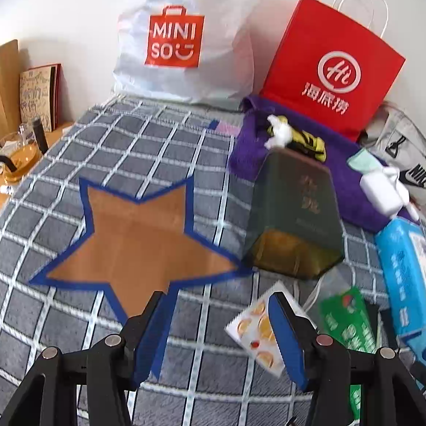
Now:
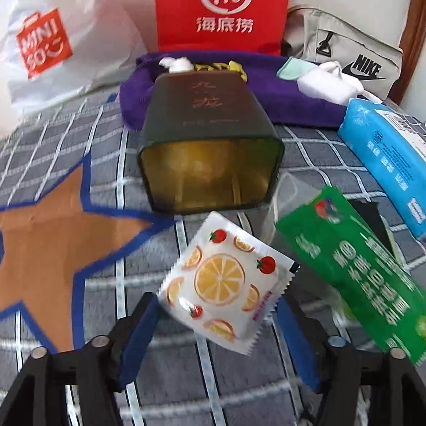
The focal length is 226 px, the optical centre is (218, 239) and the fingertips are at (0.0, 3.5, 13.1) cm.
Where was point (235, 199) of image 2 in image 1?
[294, 270]
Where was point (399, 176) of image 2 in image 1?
[402, 288]
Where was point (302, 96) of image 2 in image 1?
[361, 199]
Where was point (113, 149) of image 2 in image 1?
[216, 187]
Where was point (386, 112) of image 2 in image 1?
[416, 234]
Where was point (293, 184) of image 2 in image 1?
[333, 274]
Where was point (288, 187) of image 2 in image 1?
[330, 275]
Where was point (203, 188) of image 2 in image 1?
[276, 255]
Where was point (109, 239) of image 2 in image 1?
[203, 265]
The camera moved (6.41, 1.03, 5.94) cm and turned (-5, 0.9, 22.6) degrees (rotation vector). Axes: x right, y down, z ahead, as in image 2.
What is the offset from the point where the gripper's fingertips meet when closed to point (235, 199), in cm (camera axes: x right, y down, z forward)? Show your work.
Same point in image 1: (294, 270)
Lens distortion: too large to triangulate
Depth by eye ≈ 14.9 cm
Right of the camera = (x - centre x) × depth / focal length = (235 - 218) × 14.9 / 226 = 1.1 cm
Down from the camera = (y - centre y) × depth / focal length = (199 - 239) × 14.9 / 226 = -2.6 cm
From the fingertips = (right, down, depth) - fingertips = (1.1, -2.6, 14.9) - (0.0, 3.5, 13.1) = (1.1, -6.1, 1.8) cm
Would closing now pinch that exact spot? no
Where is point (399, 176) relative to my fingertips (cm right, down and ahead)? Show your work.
Same point in image 1: (402, 288)
Lens distortion: too large to triangulate
Depth by eye ≈ 15.9 cm
Right of the camera ≈ 17.4 cm
Down from the camera ≈ -6.1 cm
From the fingertips = (right, down, depth) - fingertips = (17.4, -6.1, 15.9) - (0.0, 3.5, 13.1) = (17.4, -9.6, 2.8) cm
Would closing now pinch that exact spot? no
